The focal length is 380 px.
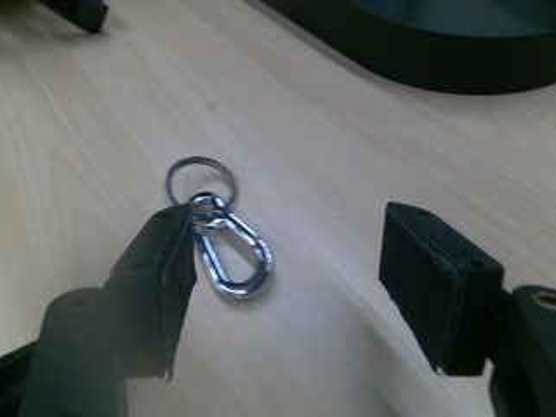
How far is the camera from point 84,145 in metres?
0.18

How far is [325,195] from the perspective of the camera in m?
0.16

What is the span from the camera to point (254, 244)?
0.463ft

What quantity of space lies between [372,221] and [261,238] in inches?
1.72

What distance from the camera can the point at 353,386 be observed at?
11.7 cm

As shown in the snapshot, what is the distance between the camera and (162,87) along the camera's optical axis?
0.674 ft

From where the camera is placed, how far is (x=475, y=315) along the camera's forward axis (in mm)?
70

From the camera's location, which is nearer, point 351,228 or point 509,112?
point 351,228

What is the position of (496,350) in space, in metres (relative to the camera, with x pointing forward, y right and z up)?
(0.070, 0.039, -0.025)

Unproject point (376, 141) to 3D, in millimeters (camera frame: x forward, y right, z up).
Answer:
(171, 43, 30)

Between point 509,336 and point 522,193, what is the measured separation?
10.4 cm

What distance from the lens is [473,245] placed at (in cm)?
7.6

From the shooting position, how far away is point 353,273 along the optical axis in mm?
137

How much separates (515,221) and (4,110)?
0.26 metres

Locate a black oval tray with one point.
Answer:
(445, 59)

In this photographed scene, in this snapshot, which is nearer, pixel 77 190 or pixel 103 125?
pixel 77 190

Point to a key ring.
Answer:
(225, 237)

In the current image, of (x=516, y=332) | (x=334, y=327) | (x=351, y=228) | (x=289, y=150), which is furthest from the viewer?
(x=289, y=150)

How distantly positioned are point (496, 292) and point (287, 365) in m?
0.07
